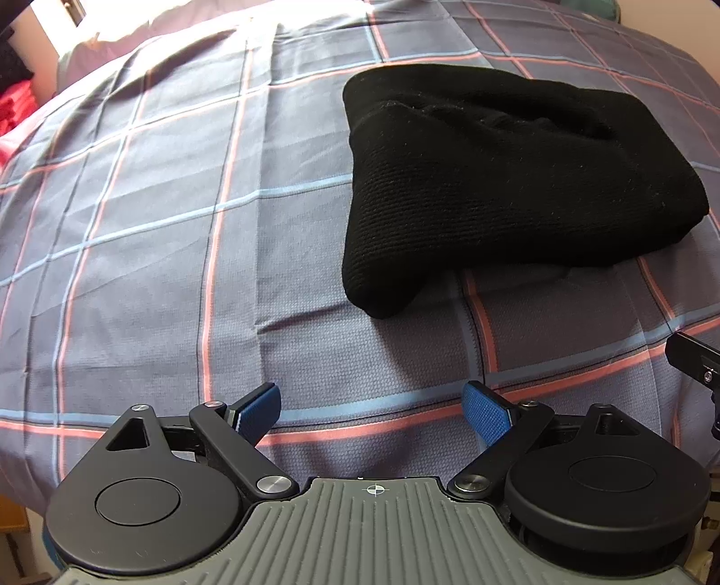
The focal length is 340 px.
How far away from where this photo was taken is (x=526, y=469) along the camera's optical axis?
6.2 centimetres

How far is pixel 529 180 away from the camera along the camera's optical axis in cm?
15.7

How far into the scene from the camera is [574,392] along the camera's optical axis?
15.8cm

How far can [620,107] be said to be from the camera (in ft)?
0.57

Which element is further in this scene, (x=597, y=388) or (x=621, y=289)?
(x=621, y=289)

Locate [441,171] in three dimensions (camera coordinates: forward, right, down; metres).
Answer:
(0.148, 0.033, -0.063)

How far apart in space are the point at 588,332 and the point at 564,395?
0.04m

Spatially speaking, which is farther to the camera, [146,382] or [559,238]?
[146,382]

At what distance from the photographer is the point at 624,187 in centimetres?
14.9

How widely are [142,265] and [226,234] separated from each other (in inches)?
2.97

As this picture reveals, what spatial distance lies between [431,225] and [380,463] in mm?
115

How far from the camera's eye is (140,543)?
0.120 ft

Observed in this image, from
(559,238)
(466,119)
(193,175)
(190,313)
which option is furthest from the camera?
(193,175)

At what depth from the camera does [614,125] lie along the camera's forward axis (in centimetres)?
16.8

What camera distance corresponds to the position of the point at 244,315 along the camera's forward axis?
0.623 ft

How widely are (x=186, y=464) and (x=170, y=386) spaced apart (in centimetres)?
13.6

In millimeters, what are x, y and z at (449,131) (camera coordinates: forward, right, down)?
(167, 43, -98)

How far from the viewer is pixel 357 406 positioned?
0.539ft

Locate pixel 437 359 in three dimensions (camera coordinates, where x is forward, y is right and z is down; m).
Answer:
(0.169, 0.033, 0.028)

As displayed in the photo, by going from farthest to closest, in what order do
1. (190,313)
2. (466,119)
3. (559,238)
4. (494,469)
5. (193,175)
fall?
(193,175) > (190,313) > (466,119) > (559,238) > (494,469)

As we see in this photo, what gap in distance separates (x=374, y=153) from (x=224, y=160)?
17.4 centimetres

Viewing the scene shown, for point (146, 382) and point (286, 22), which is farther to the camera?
point (286, 22)

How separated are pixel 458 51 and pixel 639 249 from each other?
0.926 feet
